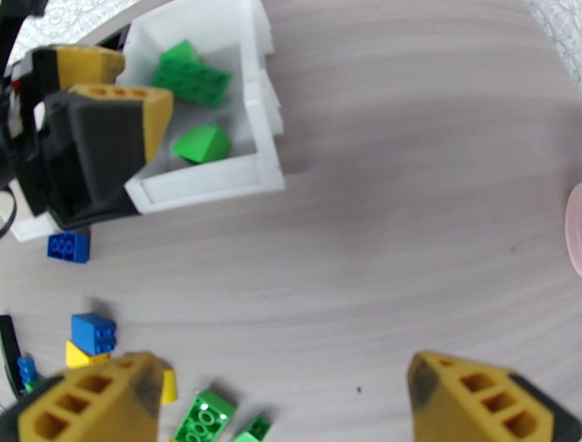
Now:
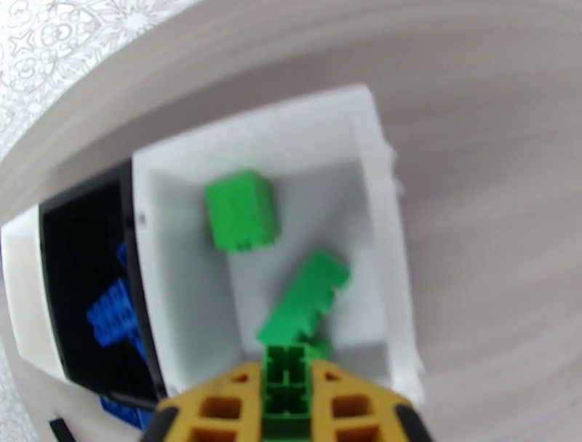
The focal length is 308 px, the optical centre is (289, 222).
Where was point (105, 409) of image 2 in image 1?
[49, 256]
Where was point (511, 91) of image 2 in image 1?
[379, 0]
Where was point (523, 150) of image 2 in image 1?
[384, 26]
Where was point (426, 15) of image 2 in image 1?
out of view
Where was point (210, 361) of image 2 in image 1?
hidden
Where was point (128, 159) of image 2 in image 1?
[130, 22]
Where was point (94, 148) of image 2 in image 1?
hidden
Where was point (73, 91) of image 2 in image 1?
[88, 37]
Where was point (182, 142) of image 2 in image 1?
[160, 9]
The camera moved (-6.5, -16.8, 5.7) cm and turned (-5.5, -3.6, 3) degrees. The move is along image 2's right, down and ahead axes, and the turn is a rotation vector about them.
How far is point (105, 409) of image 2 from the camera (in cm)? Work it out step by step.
Match in image 1: (49, 256)
Lens distortion: too large to triangulate
Depth ~ 22.0 cm
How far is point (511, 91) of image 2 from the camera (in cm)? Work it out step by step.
Match in image 1: (379, 0)
Lens distortion: too large to triangulate
Depth ~ 15.6 cm
